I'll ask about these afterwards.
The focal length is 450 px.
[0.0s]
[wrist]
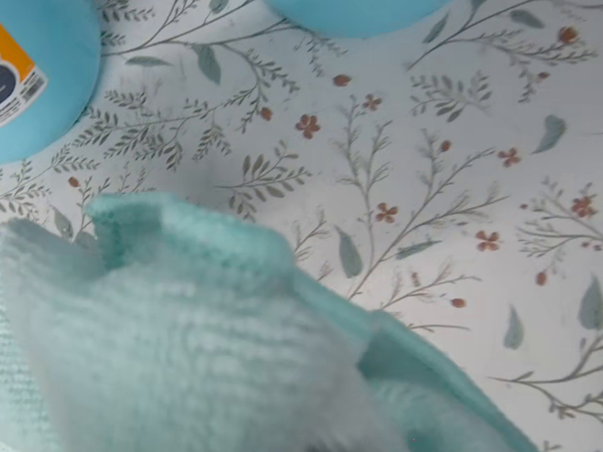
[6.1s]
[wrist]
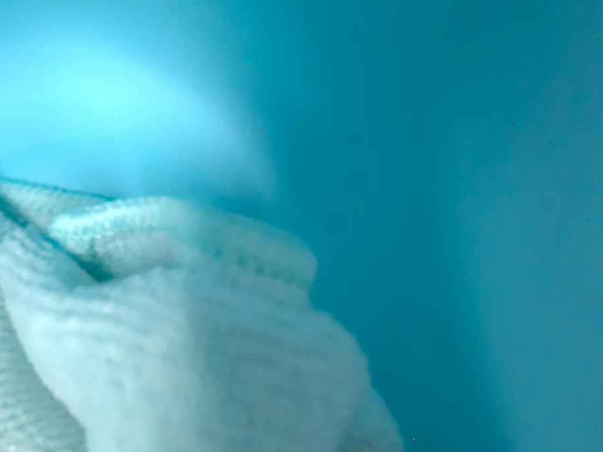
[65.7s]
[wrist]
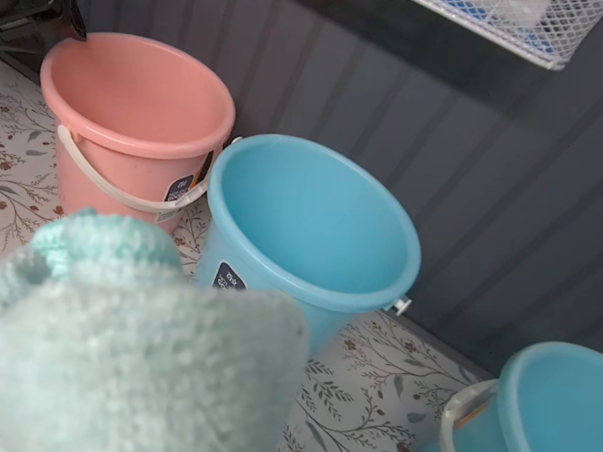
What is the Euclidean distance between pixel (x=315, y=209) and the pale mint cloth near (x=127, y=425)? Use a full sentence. distance from pixel (x=315, y=209) to the pale mint cloth near (x=127, y=425) is roughly 513 mm
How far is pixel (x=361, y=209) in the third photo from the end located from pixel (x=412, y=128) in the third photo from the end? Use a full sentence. The estimated distance from pixel (x=412, y=128) in the third photo from the end to pixel (x=361, y=209) in the third photo from the end is 65 mm.
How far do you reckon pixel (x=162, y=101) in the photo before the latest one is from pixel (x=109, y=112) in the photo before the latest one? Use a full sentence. From pixel (x=162, y=101) in the photo before the latest one to pixel (x=109, y=112) in the photo before the latest one it is 14 mm.
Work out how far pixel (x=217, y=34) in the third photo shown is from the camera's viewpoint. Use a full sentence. Looking through the camera, pixel (x=217, y=34) in the third photo shown is about 619 mm away.
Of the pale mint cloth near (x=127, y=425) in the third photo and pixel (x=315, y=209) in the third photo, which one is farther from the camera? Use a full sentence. Between pixel (x=315, y=209) in the third photo and the pale mint cloth near (x=127, y=425) in the third photo, the object deeper in the scene is pixel (x=315, y=209) in the third photo.
